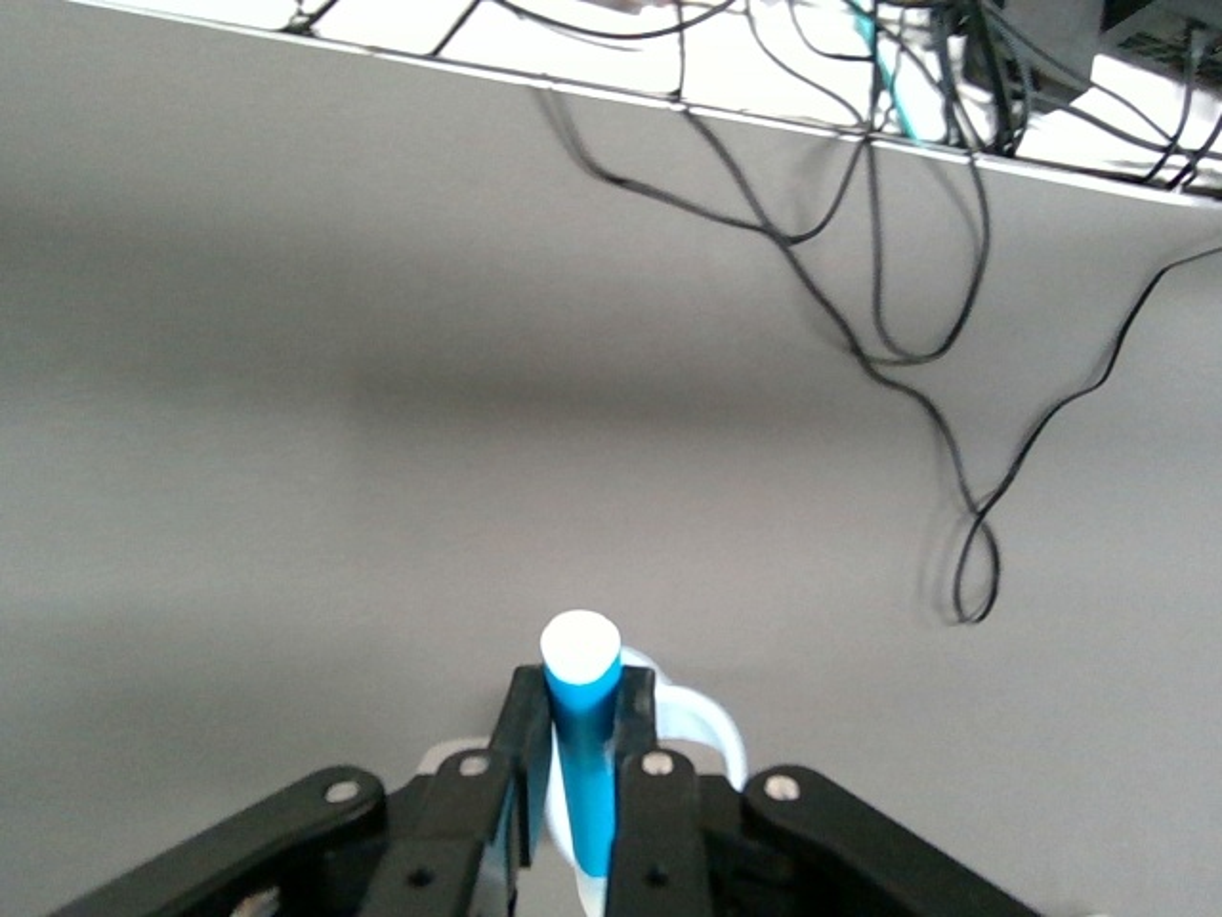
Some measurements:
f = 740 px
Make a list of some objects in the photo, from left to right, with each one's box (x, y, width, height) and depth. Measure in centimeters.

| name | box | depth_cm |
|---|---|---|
| black cable | [538, 94, 327, 152] | 42.5 |
| black cable | [932, 11, 34, 134] | 50.2 |
| black cable | [966, 0, 50, 157] | 50.6 |

